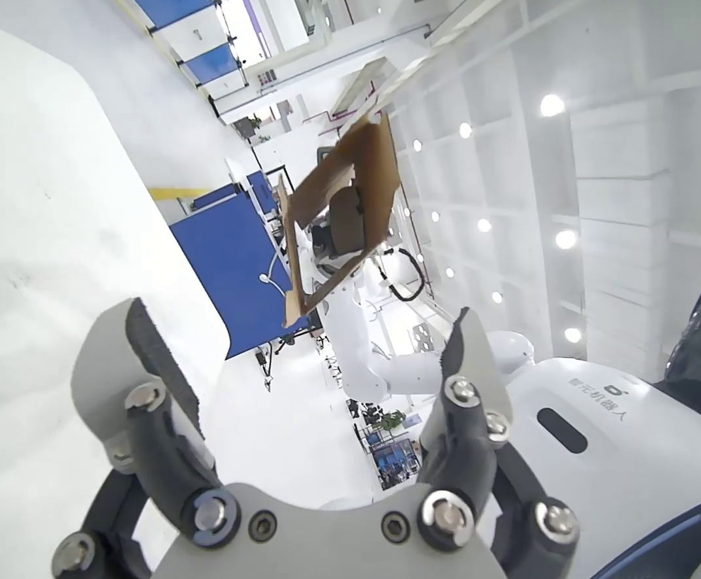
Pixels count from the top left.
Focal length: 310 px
How far away does the hollow carton at column 373, row 172 sit from the point where this was shot, in meters?

0.228 m

Looking at this photo, is the spot at pixel column 96, row 37 farther from the camera than the spot at pixel column 531, row 515? (Y/N)

Y

Along the viewing direction, how far away is the spot at pixel column 238, row 29, in meters?

5.054 m

If you measured straight from the spot at pixel column 531, row 515 to the hollow carton at column 373, row 172 with a ruler, what would you get, in meters?

0.211 m

Let me know the depth of the spot at pixel column 352, row 214. Measure in meters.

0.281 m

Range to the spot at pixel column 72, row 229, in meters?

0.354 m

